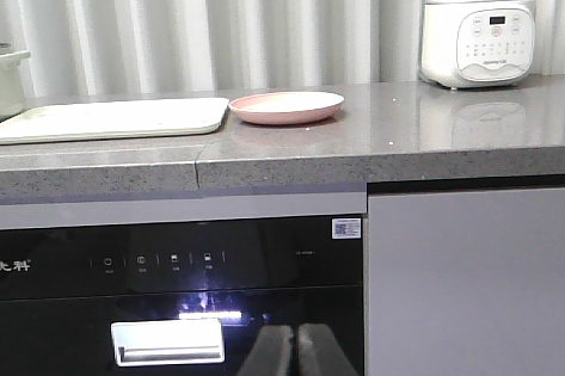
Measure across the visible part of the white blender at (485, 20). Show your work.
Physical size ≈ 20.2 cm
Edge pixels: (423, 20), (533, 20)
Size in pixels = 533 − 423 = 110 px
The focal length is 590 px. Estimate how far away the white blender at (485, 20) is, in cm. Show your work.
Distance = focal length × physical size / size in pixels = 590 × 20.2 / 110 = 108.3 cm
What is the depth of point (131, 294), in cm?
85.1
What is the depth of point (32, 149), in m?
0.88
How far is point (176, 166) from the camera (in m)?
0.76
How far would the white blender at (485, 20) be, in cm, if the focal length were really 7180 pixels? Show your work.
Distance = focal length × physical size / size in pixels = 7180 × 20.2 / 110 = 1318.5 cm
